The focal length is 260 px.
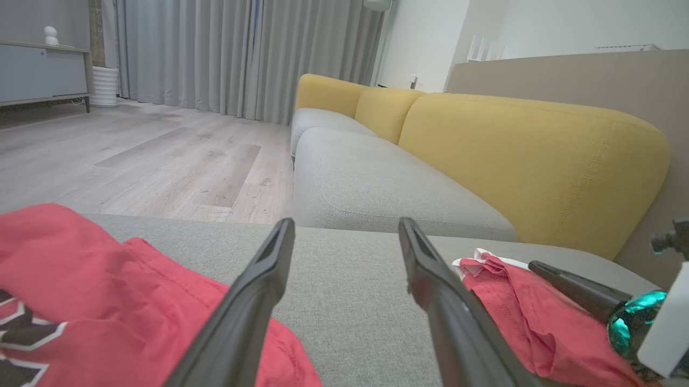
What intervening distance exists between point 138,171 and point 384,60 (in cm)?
264.7

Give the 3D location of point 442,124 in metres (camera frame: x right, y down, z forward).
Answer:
(0.447, -0.371, 1.198)

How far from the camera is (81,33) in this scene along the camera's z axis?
84.80 inches

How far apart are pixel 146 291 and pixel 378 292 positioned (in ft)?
0.651

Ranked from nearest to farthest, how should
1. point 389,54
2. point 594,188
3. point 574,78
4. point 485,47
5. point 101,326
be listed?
point 101,326, point 594,188, point 574,78, point 485,47, point 389,54

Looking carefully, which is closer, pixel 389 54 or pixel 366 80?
pixel 389 54

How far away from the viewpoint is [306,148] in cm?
109.5

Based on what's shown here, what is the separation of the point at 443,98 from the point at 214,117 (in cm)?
256.4

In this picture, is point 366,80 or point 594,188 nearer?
point 594,188

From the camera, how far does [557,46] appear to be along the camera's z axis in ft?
4.161

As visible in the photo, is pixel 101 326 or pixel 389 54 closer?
pixel 101 326

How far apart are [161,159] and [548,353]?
1.798m

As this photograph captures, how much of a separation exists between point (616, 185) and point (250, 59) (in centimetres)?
343.0

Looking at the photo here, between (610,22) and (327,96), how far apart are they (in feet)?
6.626

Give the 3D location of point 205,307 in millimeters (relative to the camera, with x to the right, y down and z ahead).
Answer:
(-109, 80, 204)

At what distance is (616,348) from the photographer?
0.614 feet

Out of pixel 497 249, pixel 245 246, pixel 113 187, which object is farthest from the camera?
pixel 113 187

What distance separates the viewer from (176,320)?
0.582 feet

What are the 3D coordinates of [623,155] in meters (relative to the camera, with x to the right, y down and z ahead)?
(0.651, -0.118, 0.585)

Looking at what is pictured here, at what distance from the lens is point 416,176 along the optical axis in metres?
0.823

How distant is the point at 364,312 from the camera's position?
24.2 centimetres

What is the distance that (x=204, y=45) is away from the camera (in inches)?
113.88

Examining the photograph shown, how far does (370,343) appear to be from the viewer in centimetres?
21.2
